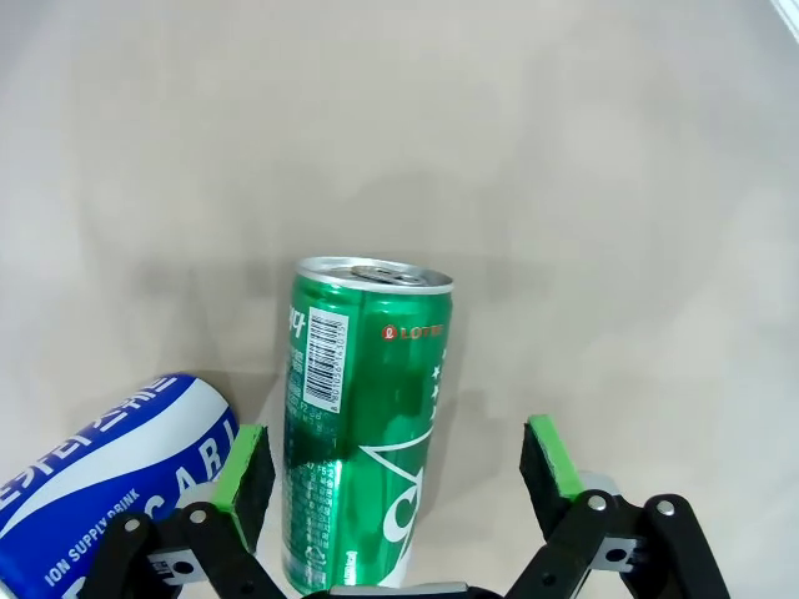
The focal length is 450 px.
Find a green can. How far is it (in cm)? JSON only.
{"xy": [362, 424], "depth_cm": 12.7}
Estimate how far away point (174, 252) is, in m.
0.172
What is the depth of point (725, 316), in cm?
16.3
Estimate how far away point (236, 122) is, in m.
0.160
